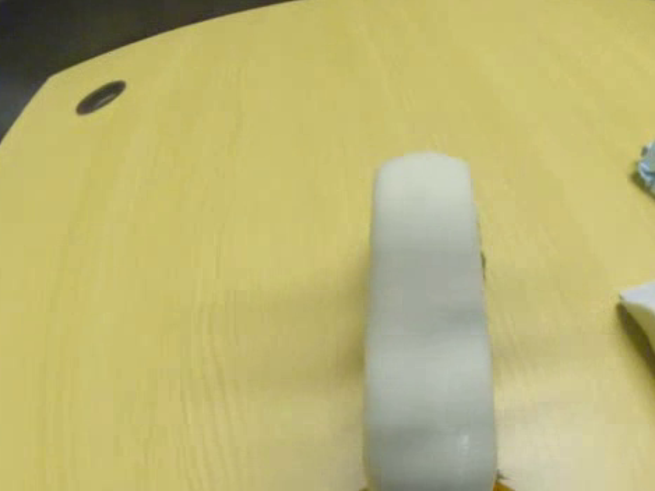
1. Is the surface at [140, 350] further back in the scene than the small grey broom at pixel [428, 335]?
yes
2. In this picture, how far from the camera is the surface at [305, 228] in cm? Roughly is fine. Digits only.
23
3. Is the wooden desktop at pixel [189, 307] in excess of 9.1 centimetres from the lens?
yes
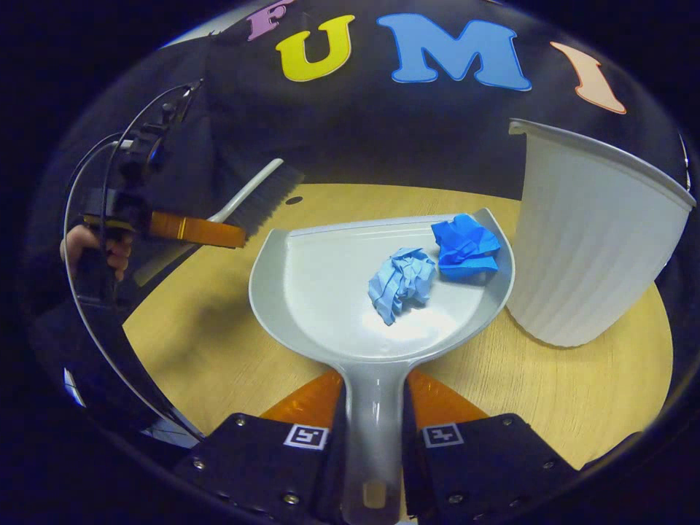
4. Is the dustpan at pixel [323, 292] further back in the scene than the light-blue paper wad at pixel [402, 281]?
yes
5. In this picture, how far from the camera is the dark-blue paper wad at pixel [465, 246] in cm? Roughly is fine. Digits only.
15
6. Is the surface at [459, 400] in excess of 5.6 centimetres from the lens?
yes
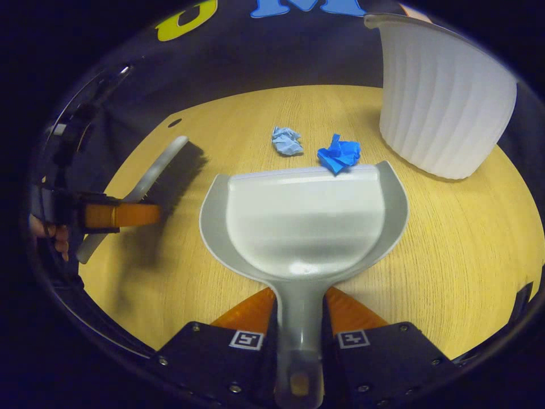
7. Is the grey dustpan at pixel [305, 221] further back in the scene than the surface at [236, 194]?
no
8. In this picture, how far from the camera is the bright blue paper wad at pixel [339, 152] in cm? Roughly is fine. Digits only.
20
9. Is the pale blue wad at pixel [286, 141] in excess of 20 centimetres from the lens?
yes
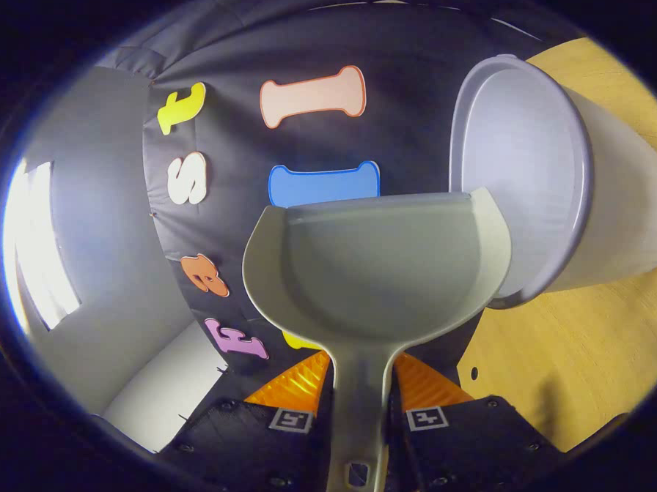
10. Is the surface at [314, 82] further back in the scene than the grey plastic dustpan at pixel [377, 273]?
yes
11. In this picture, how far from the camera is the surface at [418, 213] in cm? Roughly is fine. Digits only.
18
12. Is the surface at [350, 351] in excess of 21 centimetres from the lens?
no
